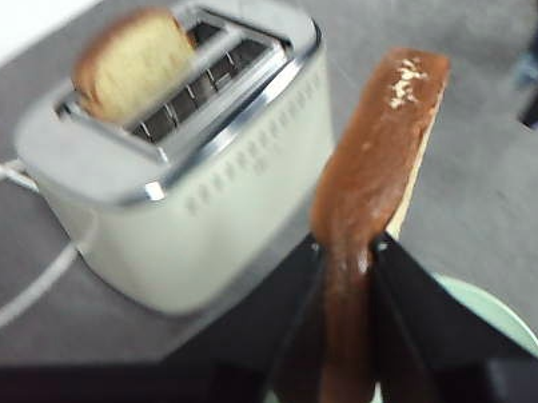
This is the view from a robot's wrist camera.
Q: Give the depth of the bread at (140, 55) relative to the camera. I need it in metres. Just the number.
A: 0.49
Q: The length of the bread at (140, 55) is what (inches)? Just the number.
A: 4
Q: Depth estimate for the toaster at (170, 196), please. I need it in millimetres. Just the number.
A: 419
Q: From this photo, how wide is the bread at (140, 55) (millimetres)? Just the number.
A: 63
